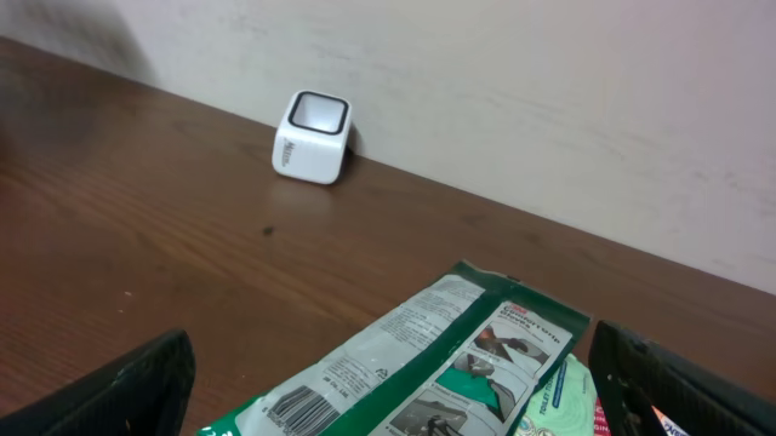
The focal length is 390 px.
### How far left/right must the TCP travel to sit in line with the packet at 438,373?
0.036 m right.

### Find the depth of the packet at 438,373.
Roughly 0.271 m.

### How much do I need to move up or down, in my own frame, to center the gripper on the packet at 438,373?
0.140 m down.

